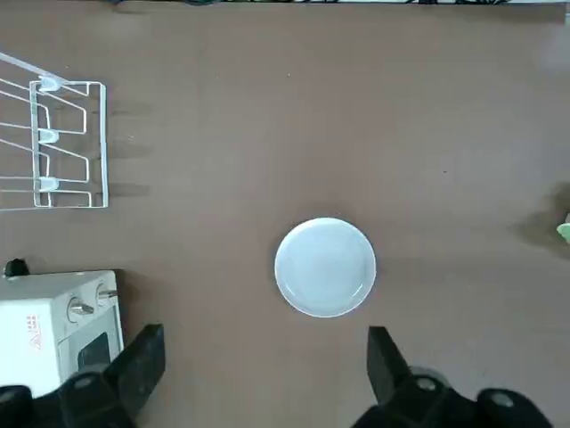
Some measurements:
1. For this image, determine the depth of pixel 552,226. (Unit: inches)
25.2 inches
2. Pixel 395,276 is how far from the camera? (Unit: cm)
65.4 centimetres
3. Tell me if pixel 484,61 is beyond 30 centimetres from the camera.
yes
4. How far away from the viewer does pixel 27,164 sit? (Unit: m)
0.648 metres
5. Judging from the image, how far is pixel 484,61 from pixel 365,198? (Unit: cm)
32.5 centimetres
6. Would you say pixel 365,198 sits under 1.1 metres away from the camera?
yes
